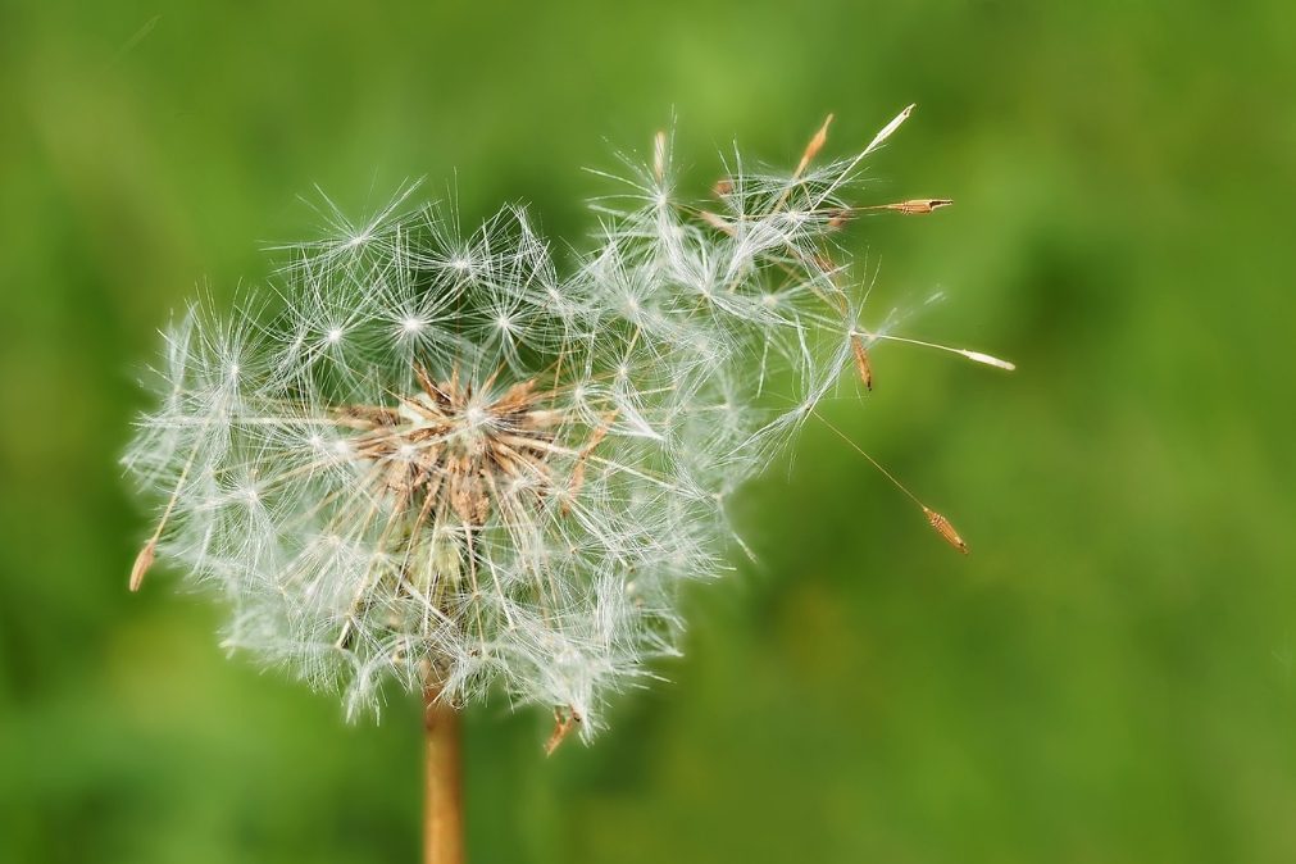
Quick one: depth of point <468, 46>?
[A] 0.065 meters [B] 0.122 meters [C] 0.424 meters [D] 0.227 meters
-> [B] 0.122 meters
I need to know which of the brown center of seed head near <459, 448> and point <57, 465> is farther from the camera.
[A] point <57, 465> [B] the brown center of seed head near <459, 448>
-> [A] point <57, 465>
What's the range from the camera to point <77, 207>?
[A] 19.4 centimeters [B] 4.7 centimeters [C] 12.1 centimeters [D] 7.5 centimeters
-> [C] 12.1 centimeters
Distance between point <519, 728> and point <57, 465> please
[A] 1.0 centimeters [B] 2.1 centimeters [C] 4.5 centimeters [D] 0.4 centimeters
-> [C] 4.5 centimeters
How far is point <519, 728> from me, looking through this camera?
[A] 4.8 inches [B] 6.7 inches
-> [A] 4.8 inches
